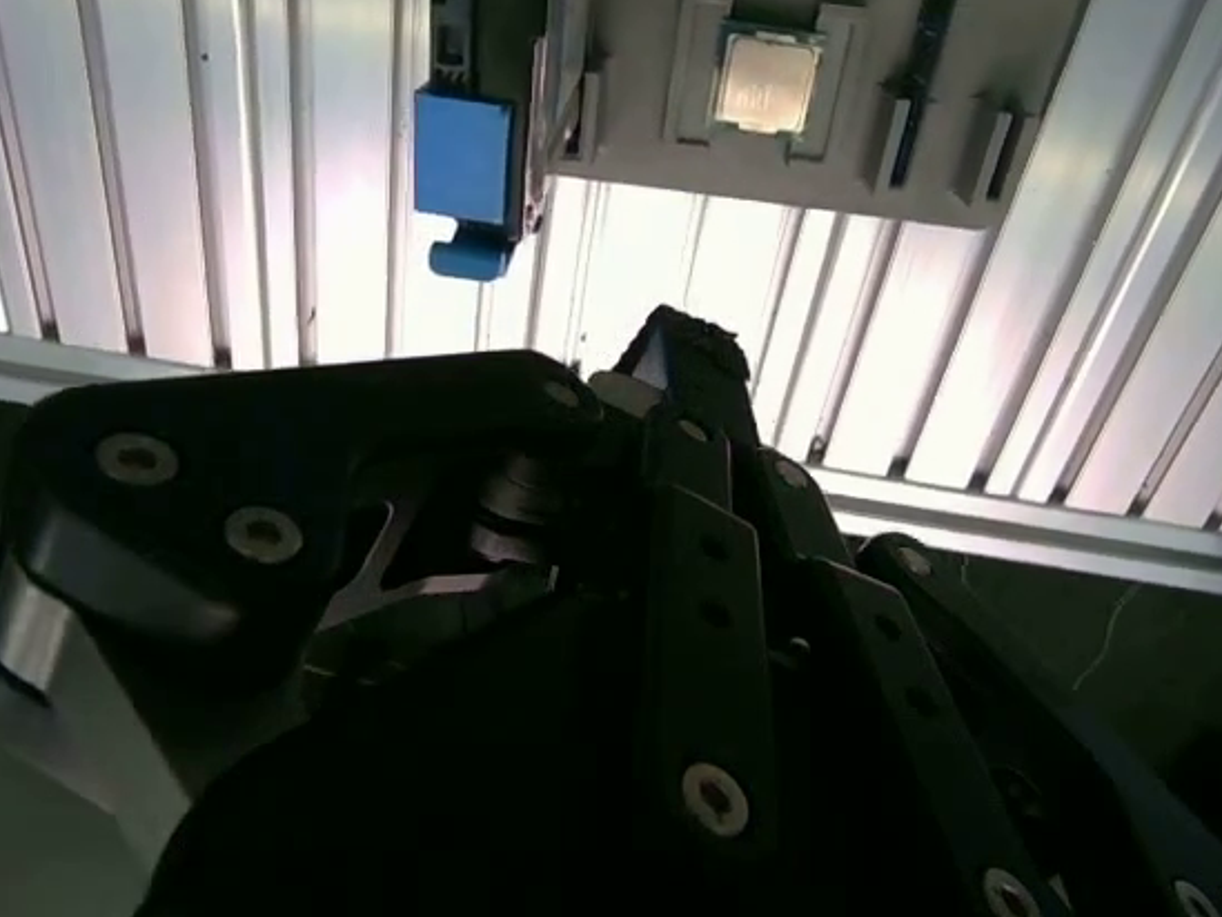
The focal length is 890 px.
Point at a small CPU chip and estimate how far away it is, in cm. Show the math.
Pixel: (769, 67)
Opposite edges: (758, 133), (775, 34)
Size in pixels = sqrt((775 - 758)^2 + (133 - 34)^2) = 100 px
Physical size: about 3.3 cm
Distance = focal length * physical size / size in pixels = 890 * 3.3 / 100 = 29.4 cm
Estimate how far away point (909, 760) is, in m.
0.076
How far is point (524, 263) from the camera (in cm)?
37.6
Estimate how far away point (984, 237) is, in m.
0.360
